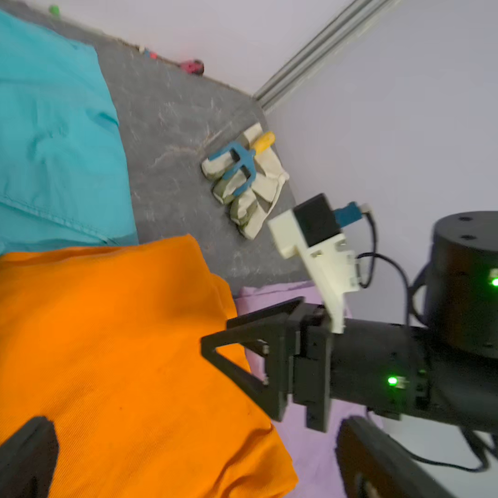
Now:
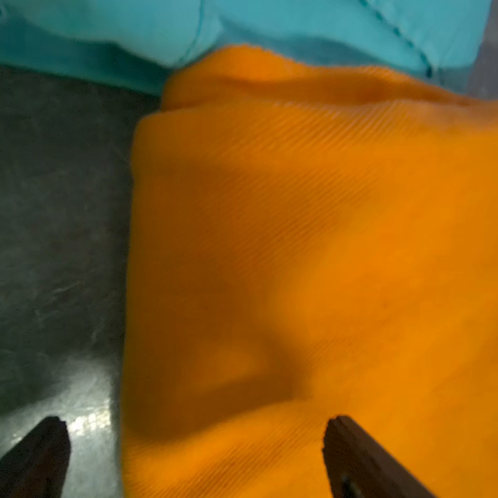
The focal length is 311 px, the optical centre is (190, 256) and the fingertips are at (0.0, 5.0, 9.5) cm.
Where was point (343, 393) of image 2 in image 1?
[90, 370]
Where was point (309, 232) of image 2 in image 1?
[53, 305]
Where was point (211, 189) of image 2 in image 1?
[9, 298]
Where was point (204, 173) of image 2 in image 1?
[2, 292]
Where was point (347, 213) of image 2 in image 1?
[64, 296]
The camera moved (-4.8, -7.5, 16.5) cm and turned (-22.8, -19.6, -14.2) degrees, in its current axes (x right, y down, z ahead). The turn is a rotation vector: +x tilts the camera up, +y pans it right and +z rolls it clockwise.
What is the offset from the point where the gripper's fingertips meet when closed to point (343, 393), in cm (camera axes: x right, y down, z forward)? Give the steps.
Match in image 1: (90, 370)
Lens distortion: small
Corrected for the turn = (90, 370) rotated by (22.8, 19.6, 14.2) degrees = (194, 227)
Shift in y = 227 - 393 = -166 px
Pixels from centre = 227 - 256 = -29 px
Depth = (focal length * move down - pixels from centre * move ahead) / shift = (311 * (-7.5) - (-29) * 16.5) / (-166) = (-2332.5 - (-478.5)) / (-166) = -1854 / (-166) = 11.2 cm
Right of the camera ~ 5.5 cm
Down from the camera ~ 4.6 cm
From the fingertips = (right, down, depth) - fingertips = (5.5, 4.6, 11.2) - (0.0, 5.0, 9.5) = (5.5, -0.4, 1.7) cm
Would the fingertips close on that exact spot? no
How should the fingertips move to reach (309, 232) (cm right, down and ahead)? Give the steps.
Match in image 1: (53, 305)
Lens distortion: small
Corrected for the turn = (53, 305) rotated by (22.8, 19.6, 14.2) degrees = (173, 160)
Shift in x = 173 - 309 = -136 px
Pixels from centre = 173 - 190 = -17 px
Depth = (focal length * move right - pixels from centre * move ahead) / shift = (311 * (-4.8) - (-17) * 16.5) / (-136) = (-1492.8 - (-280.5)) / (-136) = -1212.3 / (-136) = 8.9 cm
Right of the camera = (x - centre x) * depth / focal length = (309 - 190) * 8.9 / 311 = 3.4 cm
Down from the camera = (y - centre y) * depth / focal length = (232 - 256) * 8.9 / 311 = -0.7 cm
From the fingertips = (right, down, depth) - fingertips = (3.4, -0.7, 8.9) - (0.0, 5.0, 9.5) = (3.4, -5.7, -0.6) cm
Would the fingertips close on that exact spot? no
